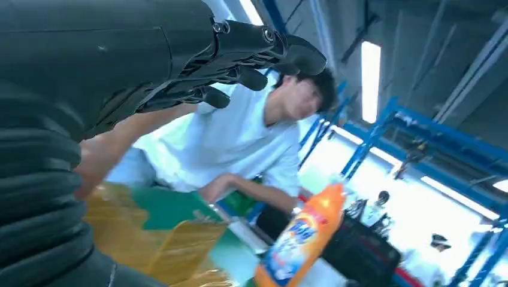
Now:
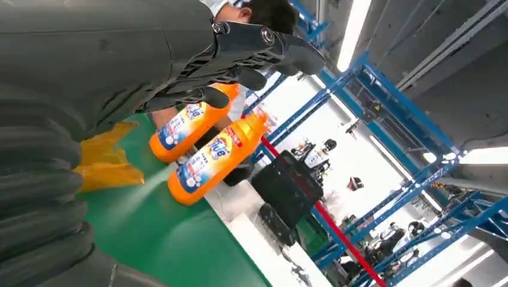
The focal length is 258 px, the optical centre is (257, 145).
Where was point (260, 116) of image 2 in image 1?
[336, 188]
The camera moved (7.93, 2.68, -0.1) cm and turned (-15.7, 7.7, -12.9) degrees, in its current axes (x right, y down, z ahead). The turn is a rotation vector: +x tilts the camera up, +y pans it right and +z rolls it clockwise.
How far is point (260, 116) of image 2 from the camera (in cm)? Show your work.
In image 1: (336, 188)
Lens distortion: small
With the camera's turn undone = (336, 188) rotated by (15.7, -7.7, 12.9) degrees = (295, 129)
Shift in x = 295 - 260 = 35 px
Pixels from centre = 295 - 257 = 38 px
Depth = (focal length * move right - pixels from centre * move ahead) / shift = (258 * 7.93 - 38 * (-0.1)) / 35 = (2045.94 - (-3.8)) / 35 = 2049.74 / 35 = 58.6 cm
